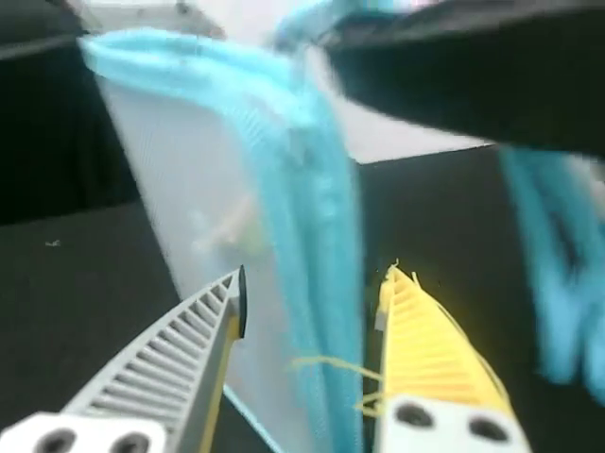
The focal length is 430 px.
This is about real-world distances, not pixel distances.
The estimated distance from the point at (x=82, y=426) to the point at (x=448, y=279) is 41 centimeters.
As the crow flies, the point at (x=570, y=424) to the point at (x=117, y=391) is 35 centimeters.
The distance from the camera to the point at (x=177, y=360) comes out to 10 centimeters.
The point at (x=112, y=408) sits 8 centimeters from the camera.
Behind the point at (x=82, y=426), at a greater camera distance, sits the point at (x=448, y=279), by 37 centimeters.
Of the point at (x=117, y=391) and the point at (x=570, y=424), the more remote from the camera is the point at (x=570, y=424).
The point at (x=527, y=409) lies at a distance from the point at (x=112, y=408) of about 34 centimeters.
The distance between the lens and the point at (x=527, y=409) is 33 centimeters.
